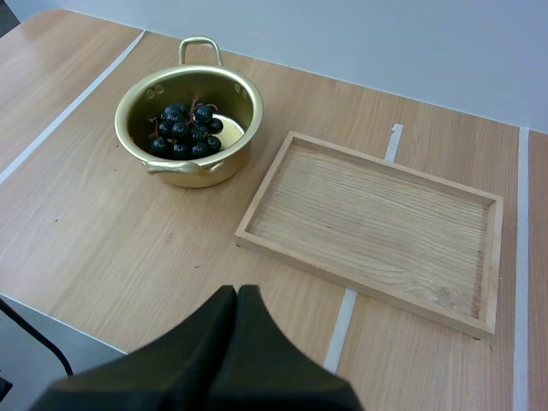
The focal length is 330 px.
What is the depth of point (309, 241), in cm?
36.3
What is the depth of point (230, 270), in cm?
35.5
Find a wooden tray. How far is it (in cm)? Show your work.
Position in the image: (258, 242)
Edge pixels: (263, 179), (497, 271)
Apparent size = √((497 - 263)² + (271 - 179)²) = 251 px
Actual size ≈ 26.2 cm
Depth = focal length × actual size / apparent size = 330 × 26.2 / 251 = 34.4 cm
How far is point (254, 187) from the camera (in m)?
0.410
